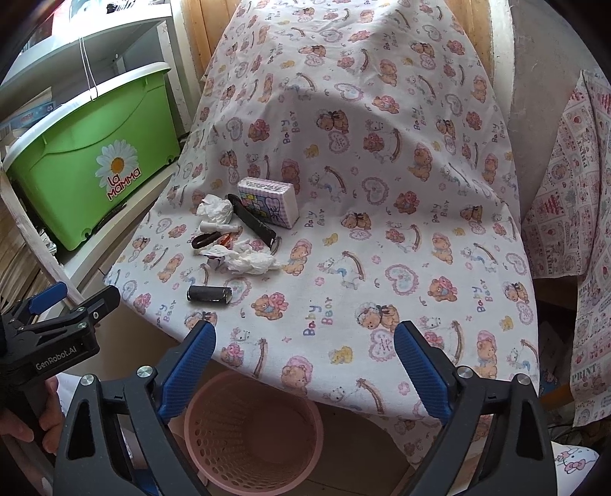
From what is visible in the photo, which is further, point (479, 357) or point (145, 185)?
point (145, 185)

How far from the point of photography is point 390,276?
0.22 metres

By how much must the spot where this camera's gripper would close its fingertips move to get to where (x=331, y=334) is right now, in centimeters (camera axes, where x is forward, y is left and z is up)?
(5.7, -2.1, -2.8)

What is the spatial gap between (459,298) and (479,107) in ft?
0.96

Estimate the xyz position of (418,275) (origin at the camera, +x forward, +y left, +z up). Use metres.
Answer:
(0.213, -0.112, -0.018)

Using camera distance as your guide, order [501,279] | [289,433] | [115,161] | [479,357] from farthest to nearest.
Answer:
1. [289,433]
2. [115,161]
3. [501,279]
4. [479,357]

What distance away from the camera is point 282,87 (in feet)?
0.74

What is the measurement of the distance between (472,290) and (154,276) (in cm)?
37.2

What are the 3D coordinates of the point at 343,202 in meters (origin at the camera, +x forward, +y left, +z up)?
(0.284, -0.048, 0.068)

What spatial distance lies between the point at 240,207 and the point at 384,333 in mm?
234

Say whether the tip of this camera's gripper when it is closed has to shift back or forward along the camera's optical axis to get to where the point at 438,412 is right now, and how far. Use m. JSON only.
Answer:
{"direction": "back", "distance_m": 0.070}

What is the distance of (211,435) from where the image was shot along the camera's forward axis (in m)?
0.34

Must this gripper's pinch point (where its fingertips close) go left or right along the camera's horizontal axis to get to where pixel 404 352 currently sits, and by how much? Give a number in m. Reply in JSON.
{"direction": "right", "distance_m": 0.045}

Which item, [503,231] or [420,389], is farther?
[503,231]

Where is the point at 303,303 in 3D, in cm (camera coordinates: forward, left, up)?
(21.1, 0.2, -4.3)

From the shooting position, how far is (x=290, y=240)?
0.27 metres

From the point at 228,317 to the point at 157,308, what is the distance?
0.309ft

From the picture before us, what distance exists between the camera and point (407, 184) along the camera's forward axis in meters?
0.25

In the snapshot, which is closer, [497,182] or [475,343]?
[475,343]

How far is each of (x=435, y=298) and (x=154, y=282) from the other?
0.32 metres

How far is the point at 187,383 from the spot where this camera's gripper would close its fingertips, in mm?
74

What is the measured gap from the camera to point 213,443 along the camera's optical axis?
1.062ft

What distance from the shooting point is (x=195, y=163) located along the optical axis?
369 millimetres

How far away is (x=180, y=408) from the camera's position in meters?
0.06

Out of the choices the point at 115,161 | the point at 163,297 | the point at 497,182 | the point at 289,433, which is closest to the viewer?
the point at 163,297

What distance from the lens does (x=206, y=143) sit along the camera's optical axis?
312 millimetres

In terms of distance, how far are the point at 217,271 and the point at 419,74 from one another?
366 millimetres
